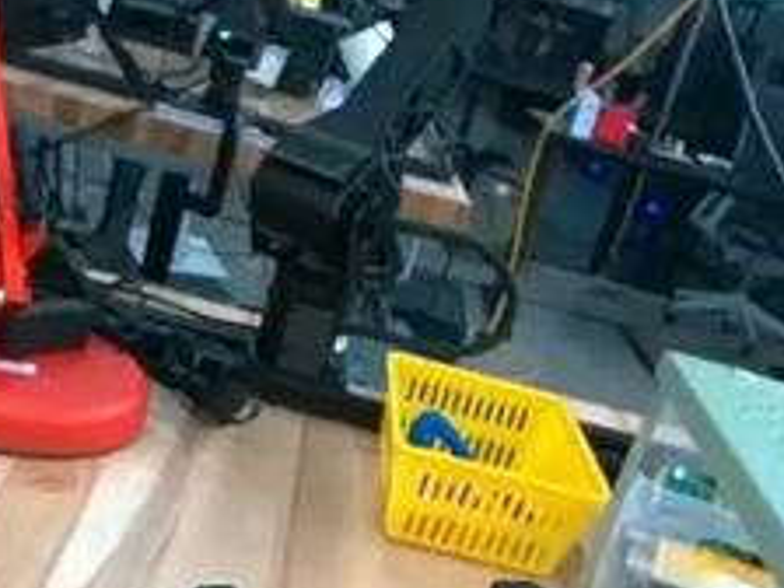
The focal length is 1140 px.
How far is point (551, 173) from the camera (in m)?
4.08
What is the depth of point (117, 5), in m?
1.84
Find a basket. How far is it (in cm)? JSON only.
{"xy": [502, 509], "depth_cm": 58.1}
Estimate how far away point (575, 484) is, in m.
0.62
